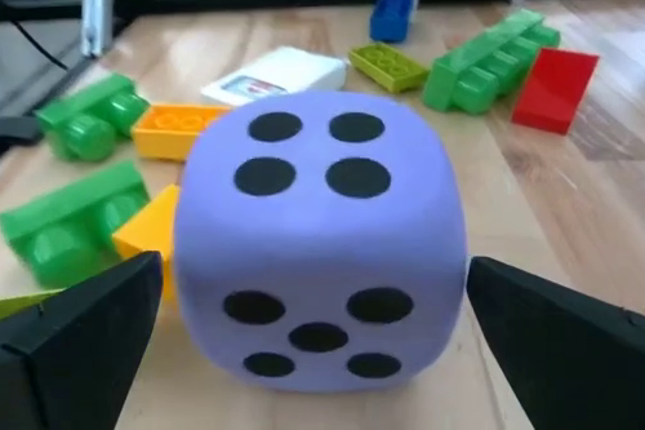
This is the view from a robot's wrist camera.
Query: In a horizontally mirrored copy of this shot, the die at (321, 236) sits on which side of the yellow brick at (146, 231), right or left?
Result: left
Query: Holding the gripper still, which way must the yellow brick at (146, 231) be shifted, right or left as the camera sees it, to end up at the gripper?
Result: right
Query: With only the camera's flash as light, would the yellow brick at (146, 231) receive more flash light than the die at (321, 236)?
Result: no
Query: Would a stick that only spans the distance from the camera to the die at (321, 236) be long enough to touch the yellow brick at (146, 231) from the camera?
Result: no
